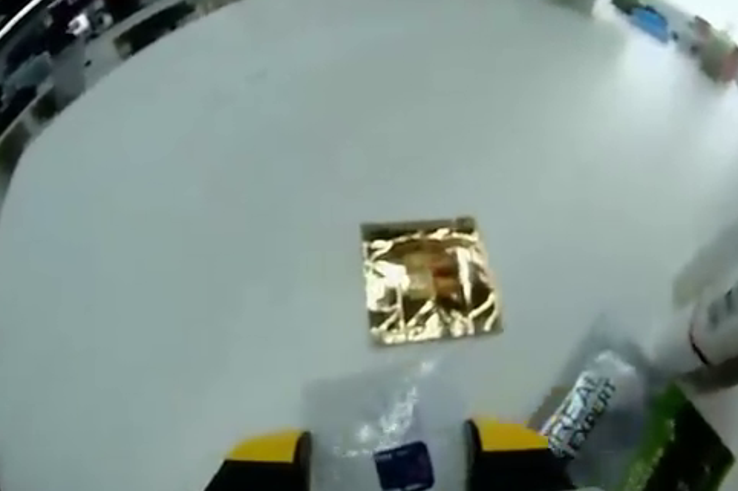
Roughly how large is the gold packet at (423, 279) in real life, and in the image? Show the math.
True size ~ 6.2 cm
Endpoints: (366, 286), (490, 272)
Size in pixels = sqrt((490 - 366)**2 + (286 - 272)**2) = 125 px
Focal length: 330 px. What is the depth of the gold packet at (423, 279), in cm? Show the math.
Distance = focal length * true size / size in pixels = 330 * 6.2 / 125 = 16.4 cm
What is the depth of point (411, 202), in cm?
18.0
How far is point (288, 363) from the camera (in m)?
0.140
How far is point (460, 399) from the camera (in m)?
0.127
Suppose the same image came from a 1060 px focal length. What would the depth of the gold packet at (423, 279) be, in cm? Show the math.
Distance = focal length * true size / size in pixels = 1060 * 6.2 / 125 = 52.6 cm
